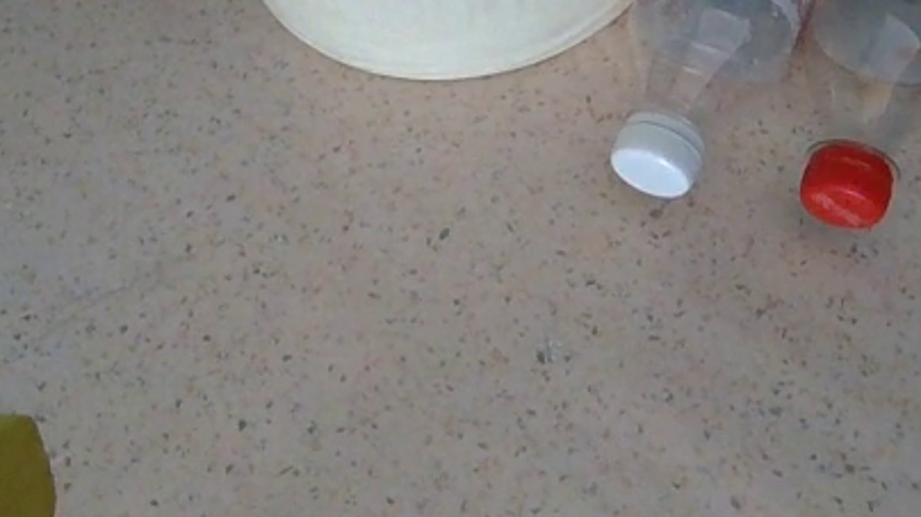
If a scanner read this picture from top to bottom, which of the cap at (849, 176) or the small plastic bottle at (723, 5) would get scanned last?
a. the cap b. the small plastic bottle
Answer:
a
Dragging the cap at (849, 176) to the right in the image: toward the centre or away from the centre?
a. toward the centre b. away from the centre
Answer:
b
